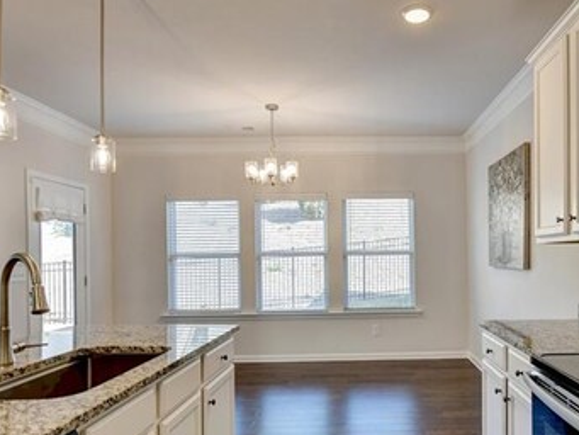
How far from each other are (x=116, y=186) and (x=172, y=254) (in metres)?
1.04

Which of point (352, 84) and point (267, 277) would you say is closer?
point (352, 84)

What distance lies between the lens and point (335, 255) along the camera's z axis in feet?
19.0

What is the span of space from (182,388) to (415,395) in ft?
9.20

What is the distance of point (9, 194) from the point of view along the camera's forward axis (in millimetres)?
4458

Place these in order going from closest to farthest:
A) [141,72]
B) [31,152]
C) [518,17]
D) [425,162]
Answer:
[518,17] < [141,72] < [31,152] < [425,162]

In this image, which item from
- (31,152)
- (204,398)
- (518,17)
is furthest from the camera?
(31,152)

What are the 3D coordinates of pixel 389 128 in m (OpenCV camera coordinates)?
(1.12, -0.96, 5.35)

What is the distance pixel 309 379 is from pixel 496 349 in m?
2.91

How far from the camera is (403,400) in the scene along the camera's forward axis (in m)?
4.10

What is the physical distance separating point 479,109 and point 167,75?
2777mm

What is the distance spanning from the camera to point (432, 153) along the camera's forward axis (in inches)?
226

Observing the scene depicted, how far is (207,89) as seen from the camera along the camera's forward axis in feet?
13.8

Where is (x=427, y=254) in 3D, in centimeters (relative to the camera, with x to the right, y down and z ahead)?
(166, 44, 567)

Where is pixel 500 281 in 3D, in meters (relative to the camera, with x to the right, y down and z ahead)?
(2.00, 0.60, 4.40)

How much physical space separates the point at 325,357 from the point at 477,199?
253 centimetres

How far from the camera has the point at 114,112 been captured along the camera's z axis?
504 centimetres

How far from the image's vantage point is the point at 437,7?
2.70m

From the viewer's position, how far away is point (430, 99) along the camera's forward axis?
14.1 ft

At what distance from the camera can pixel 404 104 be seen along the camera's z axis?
446 cm

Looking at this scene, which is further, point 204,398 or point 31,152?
point 31,152

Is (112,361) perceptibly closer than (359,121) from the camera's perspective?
Yes

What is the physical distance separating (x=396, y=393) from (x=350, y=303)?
5.10 feet
